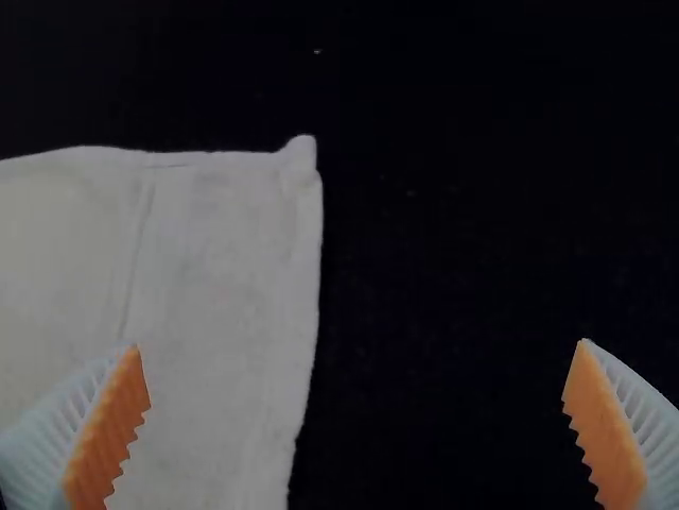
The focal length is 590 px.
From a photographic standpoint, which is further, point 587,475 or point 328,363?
point 328,363

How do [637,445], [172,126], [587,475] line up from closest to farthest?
[637,445] < [587,475] < [172,126]

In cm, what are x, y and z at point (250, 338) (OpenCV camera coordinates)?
(-3.6, 2.7, 21.8)

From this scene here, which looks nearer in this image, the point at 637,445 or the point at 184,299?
the point at 637,445

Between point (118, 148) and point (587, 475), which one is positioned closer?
point (587, 475)

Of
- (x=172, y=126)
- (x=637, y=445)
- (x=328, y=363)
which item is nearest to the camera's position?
(x=637, y=445)

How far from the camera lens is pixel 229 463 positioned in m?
0.20

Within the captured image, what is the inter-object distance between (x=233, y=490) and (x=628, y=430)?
0.15 meters

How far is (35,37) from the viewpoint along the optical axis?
1.198 feet

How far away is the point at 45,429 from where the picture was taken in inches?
3.53

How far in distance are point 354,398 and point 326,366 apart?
1.7cm

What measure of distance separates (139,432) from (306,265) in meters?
0.10

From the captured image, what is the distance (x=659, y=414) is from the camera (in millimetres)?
92

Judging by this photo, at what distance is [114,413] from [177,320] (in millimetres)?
125

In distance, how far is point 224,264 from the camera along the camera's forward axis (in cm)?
23.4

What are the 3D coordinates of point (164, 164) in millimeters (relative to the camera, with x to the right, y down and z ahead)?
(-86, -48, 262)

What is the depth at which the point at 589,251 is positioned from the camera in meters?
0.21

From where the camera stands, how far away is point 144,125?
11.19 inches

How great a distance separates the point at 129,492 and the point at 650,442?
0.19 meters

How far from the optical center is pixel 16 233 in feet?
0.88

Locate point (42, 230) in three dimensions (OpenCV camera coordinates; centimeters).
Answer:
(-15.7, -1.9, 26.4)

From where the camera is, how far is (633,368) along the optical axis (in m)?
0.19

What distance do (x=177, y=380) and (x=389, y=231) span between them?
102 mm
